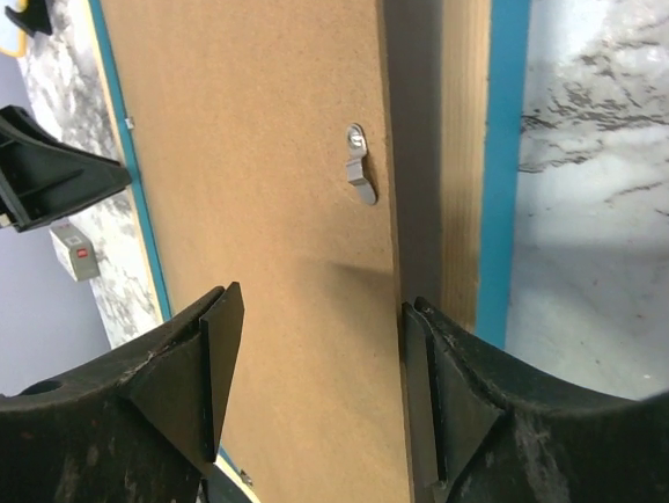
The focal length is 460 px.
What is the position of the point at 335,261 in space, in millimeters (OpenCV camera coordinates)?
(0, 3, 163)

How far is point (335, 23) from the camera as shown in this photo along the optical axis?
0.430 ft

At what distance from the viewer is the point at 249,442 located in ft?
1.077

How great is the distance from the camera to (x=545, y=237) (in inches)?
5.55

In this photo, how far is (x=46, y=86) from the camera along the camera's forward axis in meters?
0.581

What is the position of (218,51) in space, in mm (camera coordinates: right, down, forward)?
(-52, -89, 200)

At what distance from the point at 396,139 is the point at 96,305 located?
82.6 centimetres

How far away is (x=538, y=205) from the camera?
5.51 inches

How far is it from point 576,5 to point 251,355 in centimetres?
22.6

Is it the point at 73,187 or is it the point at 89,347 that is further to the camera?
the point at 89,347

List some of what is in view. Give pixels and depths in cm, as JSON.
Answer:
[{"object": "board", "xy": [254, 140], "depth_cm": 19.3}]

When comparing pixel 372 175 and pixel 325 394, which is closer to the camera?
pixel 372 175

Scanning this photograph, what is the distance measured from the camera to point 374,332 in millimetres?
154

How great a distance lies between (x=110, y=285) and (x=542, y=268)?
63.4 centimetres

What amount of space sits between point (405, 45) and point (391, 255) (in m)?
0.061

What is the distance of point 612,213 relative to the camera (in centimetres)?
12.4

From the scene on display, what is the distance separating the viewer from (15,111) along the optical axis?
377 millimetres

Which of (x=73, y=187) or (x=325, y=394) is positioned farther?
(x=73, y=187)
